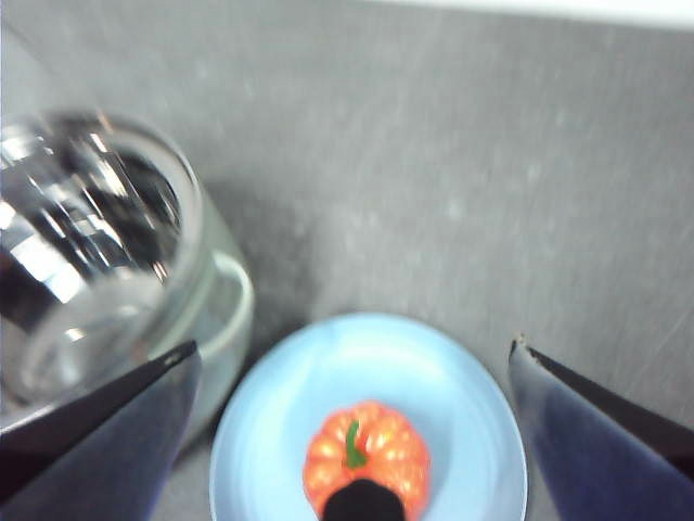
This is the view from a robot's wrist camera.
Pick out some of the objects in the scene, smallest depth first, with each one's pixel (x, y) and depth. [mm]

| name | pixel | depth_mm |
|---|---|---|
| orange toy pumpkin | [370, 440] | 287 |
| light blue plate | [470, 430] | 337 |
| shiny metal pot | [114, 256] | 407 |

